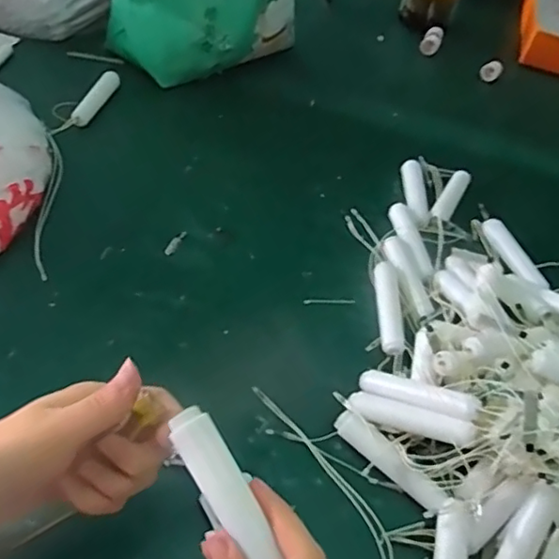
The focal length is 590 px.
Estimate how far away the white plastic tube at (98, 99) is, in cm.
65.0
